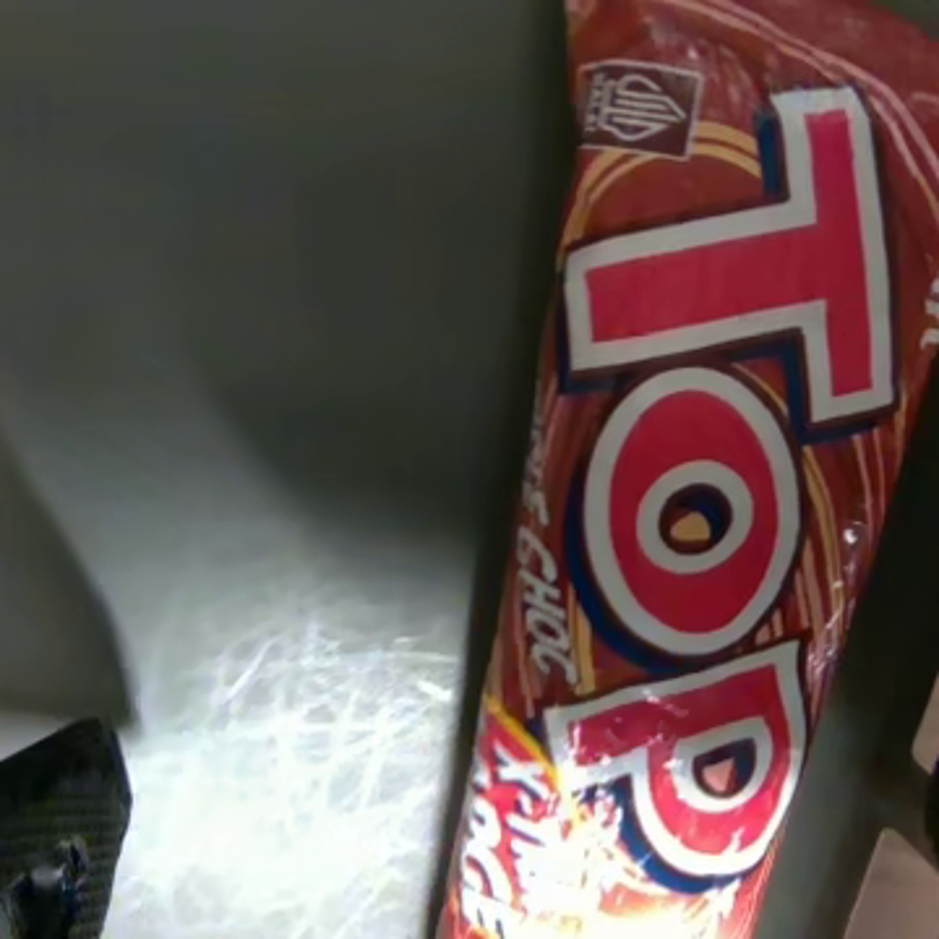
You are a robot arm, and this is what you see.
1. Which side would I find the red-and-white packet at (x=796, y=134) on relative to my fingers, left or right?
Looks like right.
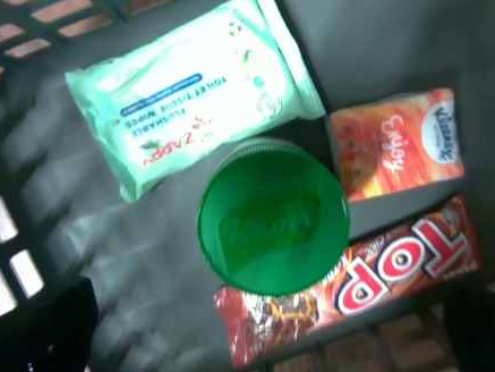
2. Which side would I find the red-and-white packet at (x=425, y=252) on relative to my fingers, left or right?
Looks like right.
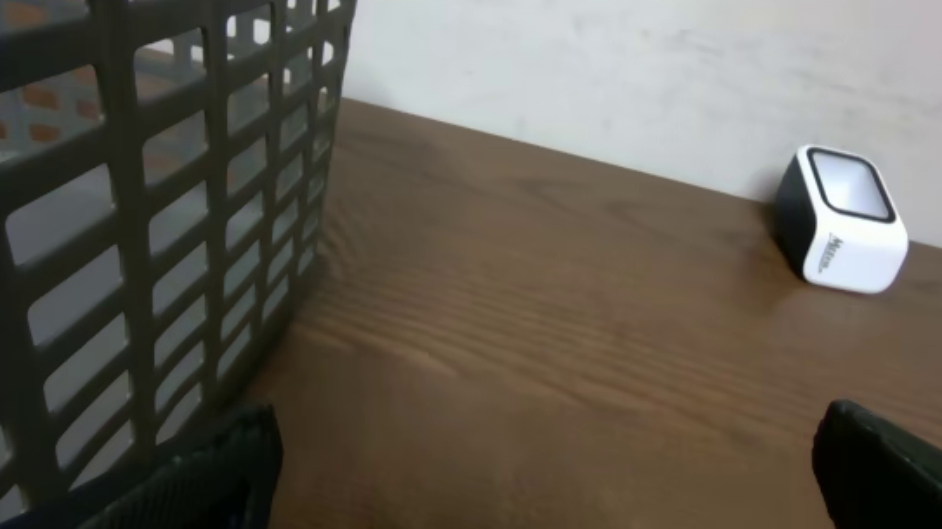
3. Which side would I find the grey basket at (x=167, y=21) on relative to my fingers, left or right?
Looks like left.
